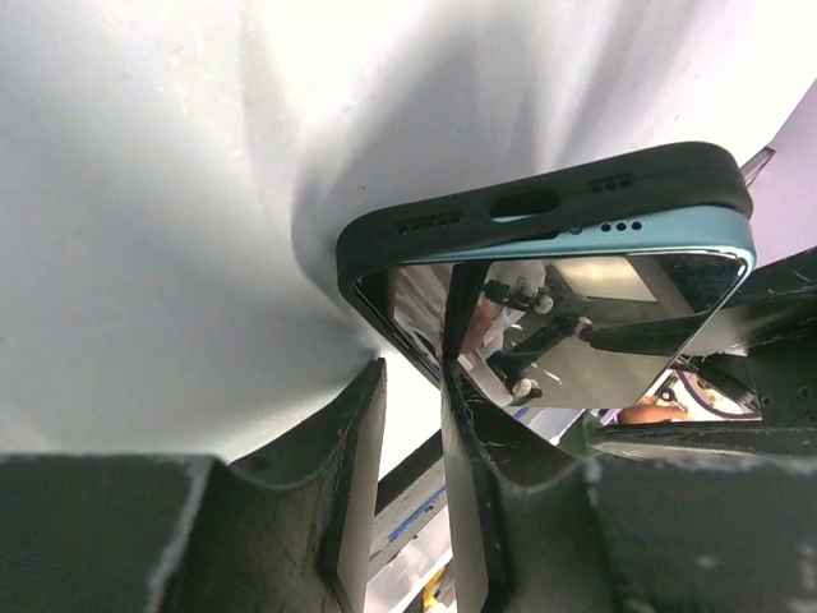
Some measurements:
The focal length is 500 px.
**The matte black phone case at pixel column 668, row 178, left or right of the fingertips, and how much? In cm, please. Leave out the unit. Count right as positive.**
4.8

